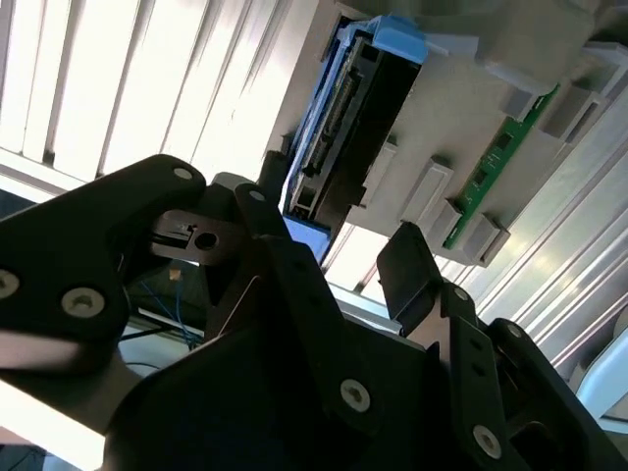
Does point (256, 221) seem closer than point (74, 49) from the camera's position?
Yes

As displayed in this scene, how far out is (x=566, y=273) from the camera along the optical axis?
0.354 meters

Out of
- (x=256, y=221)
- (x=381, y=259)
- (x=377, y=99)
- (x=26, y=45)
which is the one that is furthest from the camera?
(x=26, y=45)

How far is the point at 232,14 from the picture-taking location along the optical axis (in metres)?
0.255

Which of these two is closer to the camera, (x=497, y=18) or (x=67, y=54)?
(x=497, y=18)

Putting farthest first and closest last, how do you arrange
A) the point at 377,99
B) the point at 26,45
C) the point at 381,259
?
the point at 26,45
the point at 381,259
the point at 377,99

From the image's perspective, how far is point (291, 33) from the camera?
0.855ft

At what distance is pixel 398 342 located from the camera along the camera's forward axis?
3.67 inches

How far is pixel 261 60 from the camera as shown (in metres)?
0.269

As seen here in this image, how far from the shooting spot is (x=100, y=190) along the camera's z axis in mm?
86

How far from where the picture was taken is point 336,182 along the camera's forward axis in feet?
0.481

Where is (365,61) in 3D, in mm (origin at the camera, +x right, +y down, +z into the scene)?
(17, -56, 127)

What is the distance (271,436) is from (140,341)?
4.537 feet

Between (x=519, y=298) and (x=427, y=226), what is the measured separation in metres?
0.135

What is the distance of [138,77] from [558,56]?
10.08 inches

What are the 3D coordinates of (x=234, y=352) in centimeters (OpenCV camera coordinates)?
(-1.4, 2.2, 7.1)

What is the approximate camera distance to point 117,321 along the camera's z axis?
6.2cm

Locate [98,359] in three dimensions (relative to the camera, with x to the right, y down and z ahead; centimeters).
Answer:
(-3.4, 2.0, 6.2)

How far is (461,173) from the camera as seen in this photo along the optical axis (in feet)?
0.986

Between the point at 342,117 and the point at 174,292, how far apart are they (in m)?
1.338

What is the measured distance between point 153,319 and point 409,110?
1.142 m

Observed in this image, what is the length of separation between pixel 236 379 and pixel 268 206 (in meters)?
0.057

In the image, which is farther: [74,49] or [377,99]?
[74,49]
